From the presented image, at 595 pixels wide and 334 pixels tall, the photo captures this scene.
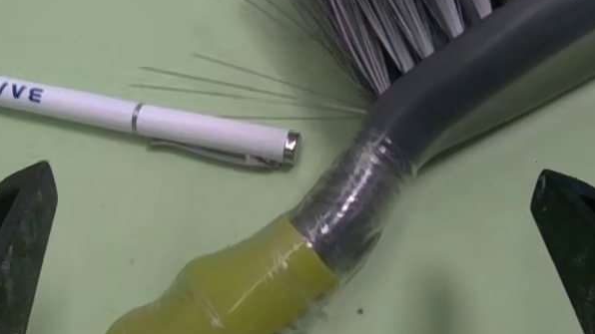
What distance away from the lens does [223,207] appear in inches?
7.01

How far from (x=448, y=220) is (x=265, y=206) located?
49mm

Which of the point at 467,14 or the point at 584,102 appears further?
the point at 584,102

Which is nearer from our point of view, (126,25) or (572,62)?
(572,62)

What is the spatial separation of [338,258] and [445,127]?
0.038 metres

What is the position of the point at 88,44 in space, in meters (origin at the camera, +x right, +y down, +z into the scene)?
(-0.066, -0.038, 0.199)

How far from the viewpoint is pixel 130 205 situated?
0.181 metres

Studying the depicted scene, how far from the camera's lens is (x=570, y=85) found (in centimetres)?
16.9

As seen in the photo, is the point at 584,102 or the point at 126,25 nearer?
the point at 584,102

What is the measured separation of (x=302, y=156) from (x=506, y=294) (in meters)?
0.064

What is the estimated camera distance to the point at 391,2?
0.504ft

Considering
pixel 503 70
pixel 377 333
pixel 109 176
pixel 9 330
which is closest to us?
pixel 9 330

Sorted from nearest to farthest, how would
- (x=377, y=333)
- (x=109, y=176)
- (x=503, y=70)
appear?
(x=503, y=70)
(x=377, y=333)
(x=109, y=176)

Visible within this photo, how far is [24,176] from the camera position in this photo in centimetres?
10.9

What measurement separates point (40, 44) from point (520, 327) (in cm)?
16.3

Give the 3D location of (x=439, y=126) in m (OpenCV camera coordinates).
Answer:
(0.031, -0.009, 0.147)

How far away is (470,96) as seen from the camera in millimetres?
144

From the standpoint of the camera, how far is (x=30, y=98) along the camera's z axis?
187 millimetres

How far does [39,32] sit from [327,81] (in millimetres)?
95

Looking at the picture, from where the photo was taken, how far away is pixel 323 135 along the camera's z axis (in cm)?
18.1

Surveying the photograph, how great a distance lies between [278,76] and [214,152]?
2.9cm

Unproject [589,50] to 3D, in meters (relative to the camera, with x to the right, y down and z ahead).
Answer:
(0.065, -0.026, 0.151)

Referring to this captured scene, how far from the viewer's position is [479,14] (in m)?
0.147
